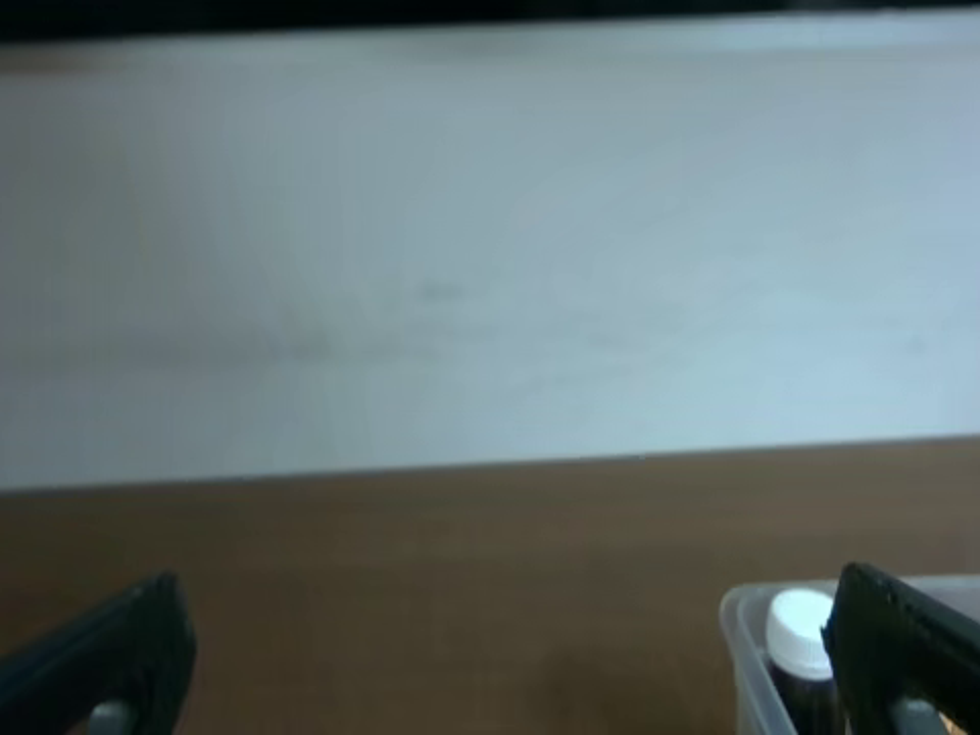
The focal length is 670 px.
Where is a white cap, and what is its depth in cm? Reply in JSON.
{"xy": [803, 605], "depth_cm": 26.5}
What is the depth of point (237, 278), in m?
0.588
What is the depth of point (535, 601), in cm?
45.5
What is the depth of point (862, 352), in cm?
63.6
